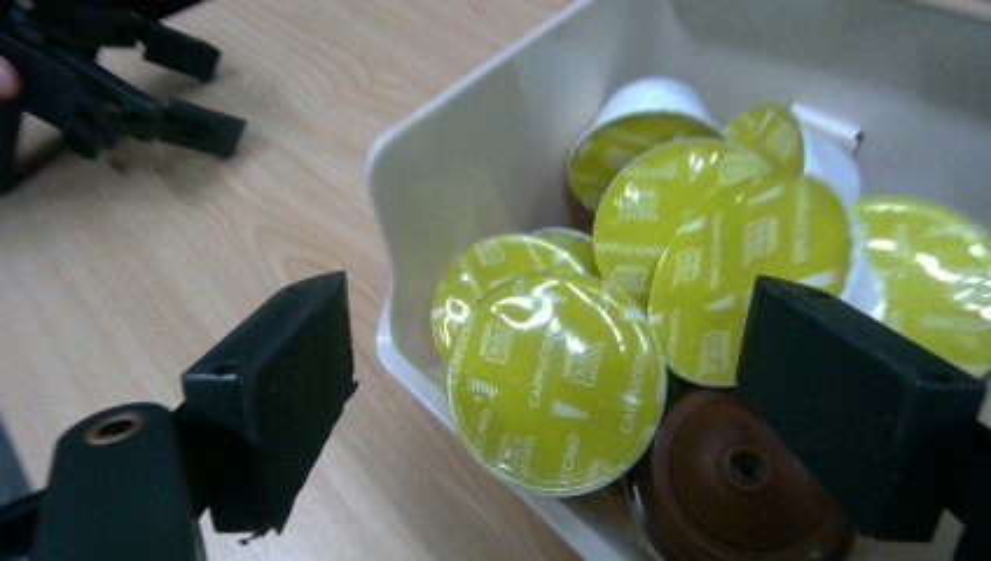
Find the true width of the yellow foil-lidded capsule located at <557, 379>. -> I'd estimate 53 millimetres.
Please tell me the depth of the brown capsule located at <732, 480> as seen from the camera. -> It's about 102 millimetres away.
What's the range from the camera to the yellow foil-lidded capsule located at <557, 379>? -> Depth: 121 millimetres.
